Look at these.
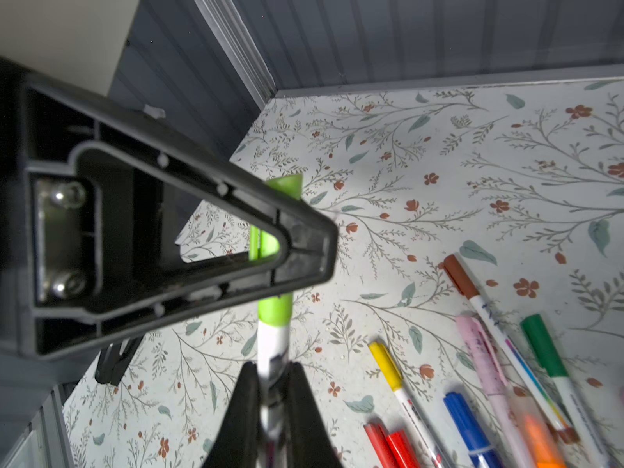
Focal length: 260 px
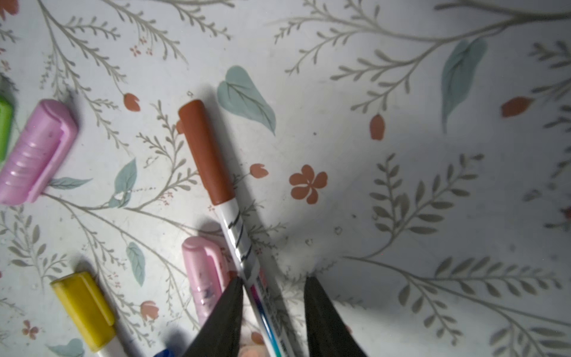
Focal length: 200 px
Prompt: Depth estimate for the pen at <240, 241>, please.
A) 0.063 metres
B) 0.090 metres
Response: B

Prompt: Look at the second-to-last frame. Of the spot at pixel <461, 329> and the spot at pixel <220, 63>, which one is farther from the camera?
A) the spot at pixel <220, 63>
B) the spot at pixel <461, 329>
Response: A

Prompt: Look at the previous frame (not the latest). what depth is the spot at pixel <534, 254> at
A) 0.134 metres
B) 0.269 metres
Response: B

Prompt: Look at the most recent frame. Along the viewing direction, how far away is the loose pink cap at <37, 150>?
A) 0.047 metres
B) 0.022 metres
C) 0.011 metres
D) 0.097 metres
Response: D

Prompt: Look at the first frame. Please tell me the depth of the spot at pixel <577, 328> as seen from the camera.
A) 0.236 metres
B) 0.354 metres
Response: A

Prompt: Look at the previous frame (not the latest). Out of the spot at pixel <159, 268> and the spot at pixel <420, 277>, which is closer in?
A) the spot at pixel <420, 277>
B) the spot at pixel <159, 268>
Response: B

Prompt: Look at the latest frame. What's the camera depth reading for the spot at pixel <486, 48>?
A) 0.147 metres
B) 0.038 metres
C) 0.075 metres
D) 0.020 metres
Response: C

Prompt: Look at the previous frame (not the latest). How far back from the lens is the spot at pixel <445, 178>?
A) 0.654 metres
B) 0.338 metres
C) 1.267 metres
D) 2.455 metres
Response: B

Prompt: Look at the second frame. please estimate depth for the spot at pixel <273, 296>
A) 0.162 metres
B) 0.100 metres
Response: B

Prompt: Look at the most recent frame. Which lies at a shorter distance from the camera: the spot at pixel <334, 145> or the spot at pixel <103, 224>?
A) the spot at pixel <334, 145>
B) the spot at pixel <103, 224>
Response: A

